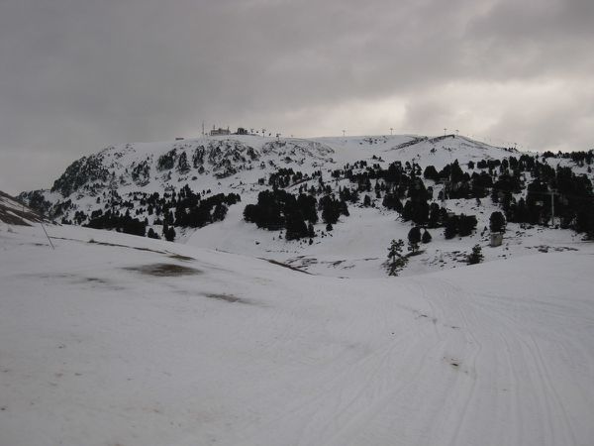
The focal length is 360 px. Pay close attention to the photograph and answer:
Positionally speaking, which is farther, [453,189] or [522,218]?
[453,189]

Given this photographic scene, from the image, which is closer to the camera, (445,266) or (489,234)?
(445,266)

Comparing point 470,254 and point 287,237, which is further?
point 287,237

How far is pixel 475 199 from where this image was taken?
221 feet

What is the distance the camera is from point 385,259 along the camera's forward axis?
153 ft

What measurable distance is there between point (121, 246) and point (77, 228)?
11.4 meters

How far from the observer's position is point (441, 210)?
59781 millimetres

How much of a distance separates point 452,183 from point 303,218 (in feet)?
113

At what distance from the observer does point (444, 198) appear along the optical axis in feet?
218

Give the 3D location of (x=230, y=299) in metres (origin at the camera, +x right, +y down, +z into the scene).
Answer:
(-2.39, 2.74, 12.77)

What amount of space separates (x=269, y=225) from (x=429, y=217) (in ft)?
107

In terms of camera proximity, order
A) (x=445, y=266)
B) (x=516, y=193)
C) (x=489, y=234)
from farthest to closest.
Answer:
1. (x=516, y=193)
2. (x=489, y=234)
3. (x=445, y=266)

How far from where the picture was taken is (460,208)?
2547 inches

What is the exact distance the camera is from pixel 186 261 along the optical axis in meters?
20.5

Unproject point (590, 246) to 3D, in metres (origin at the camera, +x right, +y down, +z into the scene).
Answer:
(32.54, 2.58, 39.62)

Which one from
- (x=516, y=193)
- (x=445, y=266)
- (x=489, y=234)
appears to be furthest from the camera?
(x=516, y=193)

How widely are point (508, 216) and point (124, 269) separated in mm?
57467

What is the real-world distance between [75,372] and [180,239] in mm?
76199

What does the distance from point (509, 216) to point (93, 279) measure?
5911 cm

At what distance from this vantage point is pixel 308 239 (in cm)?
6838

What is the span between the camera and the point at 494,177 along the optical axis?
7994 cm

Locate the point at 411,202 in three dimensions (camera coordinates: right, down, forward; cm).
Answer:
(2049, -364, 6406)

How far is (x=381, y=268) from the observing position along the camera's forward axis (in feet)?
143
